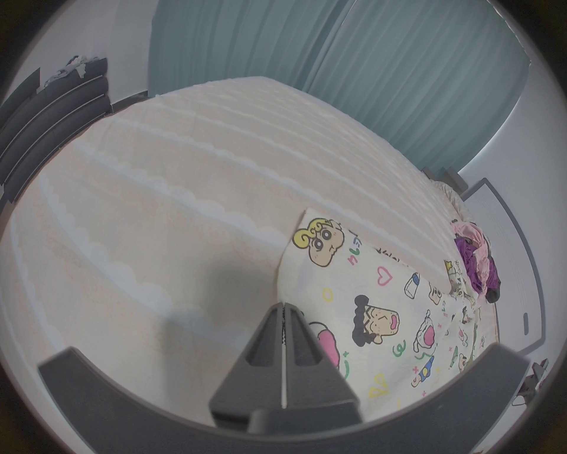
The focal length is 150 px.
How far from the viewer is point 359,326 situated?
101 mm

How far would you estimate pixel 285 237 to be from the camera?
12.8cm

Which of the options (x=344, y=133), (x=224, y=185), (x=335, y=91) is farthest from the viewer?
(x=335, y=91)

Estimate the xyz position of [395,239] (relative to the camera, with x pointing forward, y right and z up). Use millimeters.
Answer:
(196, 168, -19)

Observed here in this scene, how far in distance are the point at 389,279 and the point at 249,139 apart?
0.25m

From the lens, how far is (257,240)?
119 mm

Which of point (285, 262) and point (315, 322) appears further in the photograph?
point (285, 262)

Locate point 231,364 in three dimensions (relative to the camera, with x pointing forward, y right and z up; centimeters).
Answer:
(6.7, -2.9, -8.0)

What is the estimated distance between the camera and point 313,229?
0.461ft

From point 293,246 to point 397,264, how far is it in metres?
0.13

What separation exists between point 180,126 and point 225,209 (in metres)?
0.17

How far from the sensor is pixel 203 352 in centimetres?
6.7

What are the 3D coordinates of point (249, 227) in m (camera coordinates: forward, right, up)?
(0.123, -0.027, 0.000)

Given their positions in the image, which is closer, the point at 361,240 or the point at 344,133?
the point at 361,240

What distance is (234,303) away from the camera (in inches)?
3.50

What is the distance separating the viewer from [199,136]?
0.550ft

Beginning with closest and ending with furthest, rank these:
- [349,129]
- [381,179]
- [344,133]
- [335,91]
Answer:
[381,179] < [344,133] < [349,129] < [335,91]

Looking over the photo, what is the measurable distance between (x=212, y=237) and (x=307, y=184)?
12.7 centimetres

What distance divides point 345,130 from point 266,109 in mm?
293

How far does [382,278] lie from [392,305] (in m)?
0.03

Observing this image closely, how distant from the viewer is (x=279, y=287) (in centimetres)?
10.3

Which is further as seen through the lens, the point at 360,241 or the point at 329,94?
the point at 329,94

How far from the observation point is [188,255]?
0.09 m
